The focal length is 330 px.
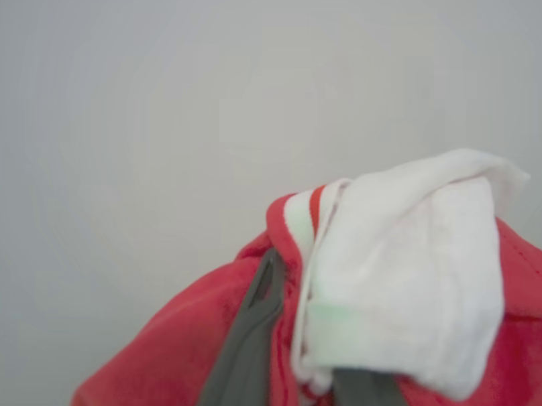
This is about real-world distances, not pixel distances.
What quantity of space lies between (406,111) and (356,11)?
130 millimetres

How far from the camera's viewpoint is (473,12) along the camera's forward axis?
321 mm

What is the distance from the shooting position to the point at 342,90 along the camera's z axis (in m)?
0.394

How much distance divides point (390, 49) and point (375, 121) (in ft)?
0.284

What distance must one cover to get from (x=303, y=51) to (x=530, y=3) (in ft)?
0.797

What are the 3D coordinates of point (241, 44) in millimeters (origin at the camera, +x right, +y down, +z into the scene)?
(-34, -184, 387)

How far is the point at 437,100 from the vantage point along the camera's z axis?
37.9 cm

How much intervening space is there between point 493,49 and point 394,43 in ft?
0.360

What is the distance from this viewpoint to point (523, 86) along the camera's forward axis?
350 mm

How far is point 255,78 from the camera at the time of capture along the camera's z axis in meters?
0.405

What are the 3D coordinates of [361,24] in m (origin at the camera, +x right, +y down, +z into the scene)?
(0.098, -0.195, 0.350)

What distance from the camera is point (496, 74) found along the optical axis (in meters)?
0.350

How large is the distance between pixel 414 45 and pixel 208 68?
240 millimetres

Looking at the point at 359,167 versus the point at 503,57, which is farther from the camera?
the point at 359,167

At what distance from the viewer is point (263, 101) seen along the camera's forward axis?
41.6 cm

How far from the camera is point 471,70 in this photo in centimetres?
35.3

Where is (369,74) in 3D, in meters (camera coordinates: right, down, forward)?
(0.115, -0.151, 0.376)

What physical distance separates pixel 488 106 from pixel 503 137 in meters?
0.050

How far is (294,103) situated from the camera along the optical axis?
412mm
